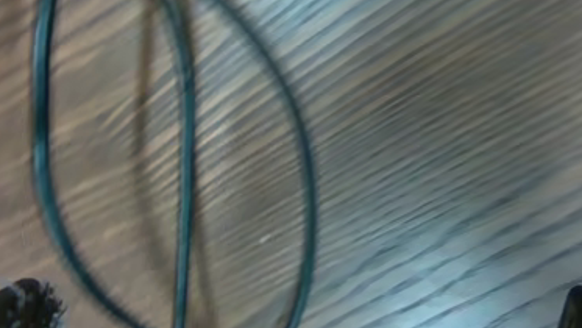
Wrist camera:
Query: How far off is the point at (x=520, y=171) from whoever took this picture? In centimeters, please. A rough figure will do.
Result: approx. 16 cm
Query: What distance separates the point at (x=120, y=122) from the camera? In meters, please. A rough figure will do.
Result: approx. 0.19 m
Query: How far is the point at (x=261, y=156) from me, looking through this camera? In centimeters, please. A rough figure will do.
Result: approx. 18 cm
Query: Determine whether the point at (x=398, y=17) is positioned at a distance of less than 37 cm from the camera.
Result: yep
